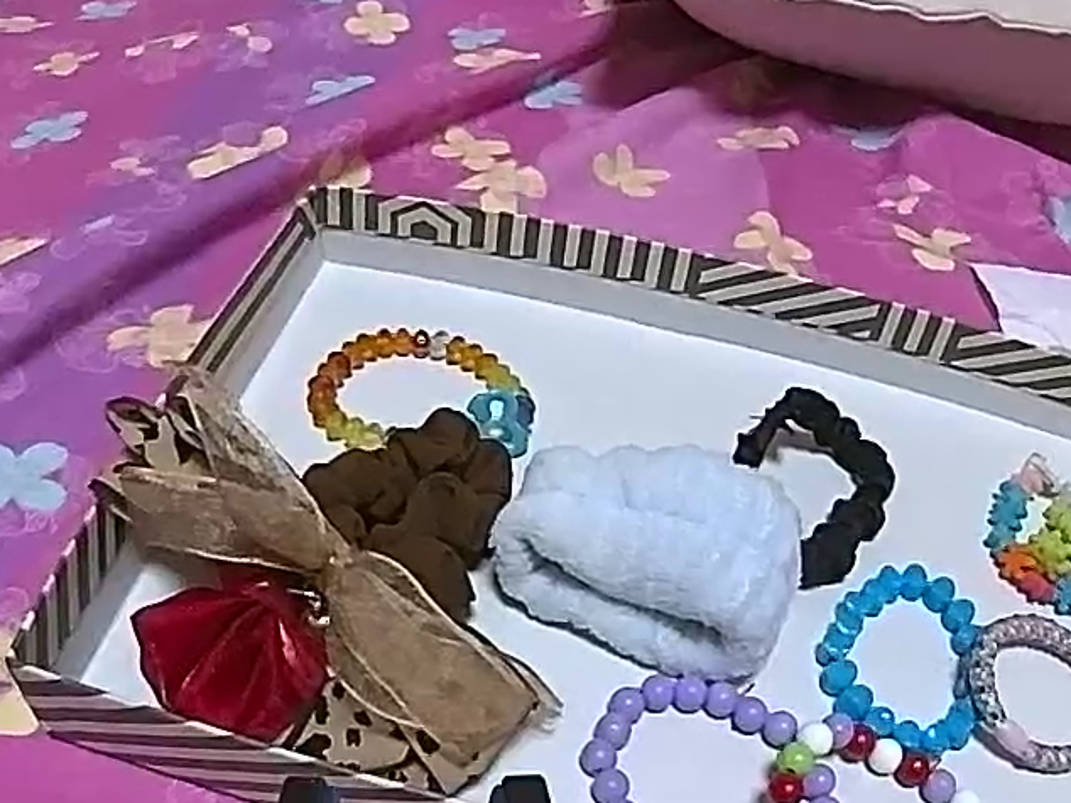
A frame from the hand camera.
Hit the burlap bow from its left side, as seen in the image: would it move toward the picture's middle?
Answer: Yes
If you cropped inward from the right edge of this photo, which would be cut off first, the black scrunchie seen at 826,555 or the pale fluffy scrunchie seen at 639,546?
Answer: The black scrunchie
Splitting the image with a vertical line between the black scrunchie seen at 826,555 and the burlap bow, is the black scrunchie seen at 826,555 in the right or left part?
Answer: Right
